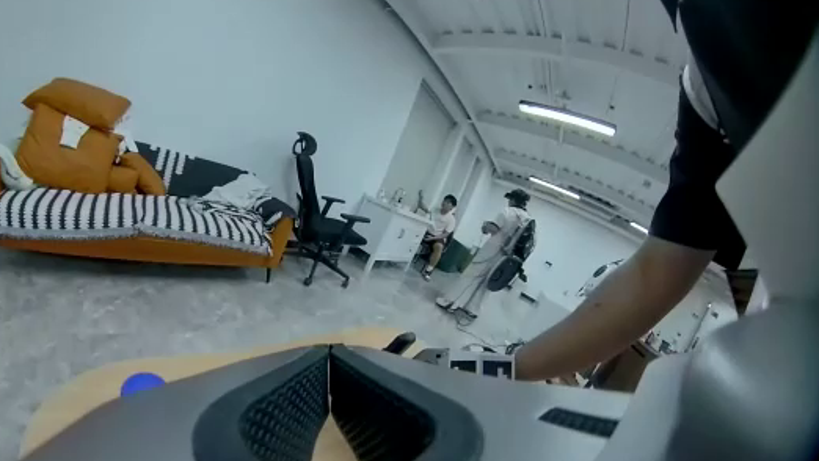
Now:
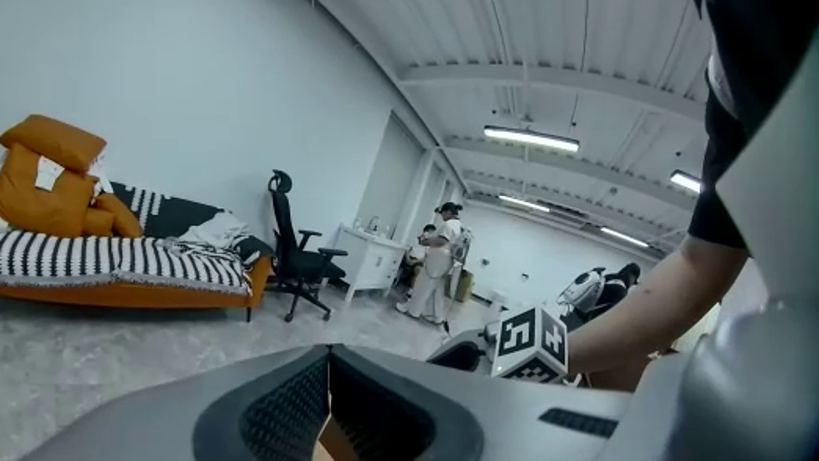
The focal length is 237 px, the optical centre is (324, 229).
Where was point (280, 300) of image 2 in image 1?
[299, 264]
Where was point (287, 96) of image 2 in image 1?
[314, 58]
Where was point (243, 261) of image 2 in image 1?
[265, 221]
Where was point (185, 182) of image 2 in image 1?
[210, 144]
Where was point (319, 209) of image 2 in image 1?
[343, 176]
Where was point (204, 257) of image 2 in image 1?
[226, 216]
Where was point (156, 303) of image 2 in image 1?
[177, 258]
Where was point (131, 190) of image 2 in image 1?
[155, 150]
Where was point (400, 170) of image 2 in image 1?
[429, 142]
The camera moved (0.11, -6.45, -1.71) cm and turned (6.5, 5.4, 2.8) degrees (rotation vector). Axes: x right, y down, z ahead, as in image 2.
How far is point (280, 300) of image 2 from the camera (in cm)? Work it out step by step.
Match in image 1: (299, 264)
Lens distortion: small
With the camera's turn undone = (299, 264) rotated by (-6.5, -5.4, -2.8) degrees = (278, 295)
Parallax in y = 295 - 300 = -5 px, too small to triangulate
Depth ~ 206.3 cm
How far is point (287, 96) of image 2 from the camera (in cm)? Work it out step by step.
Match in image 1: (314, 58)
Lens distortion: too large to triangulate
Depth ~ 189.0 cm
